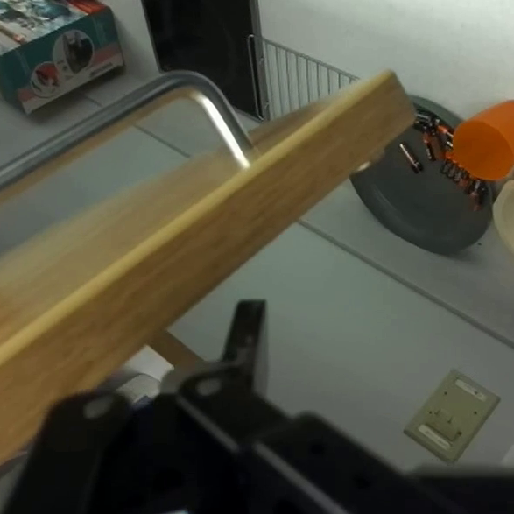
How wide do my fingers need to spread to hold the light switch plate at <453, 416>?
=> 7.3 cm.
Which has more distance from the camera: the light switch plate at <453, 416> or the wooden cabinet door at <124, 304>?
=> The light switch plate.
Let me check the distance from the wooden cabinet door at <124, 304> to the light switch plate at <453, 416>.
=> 73.1 cm.
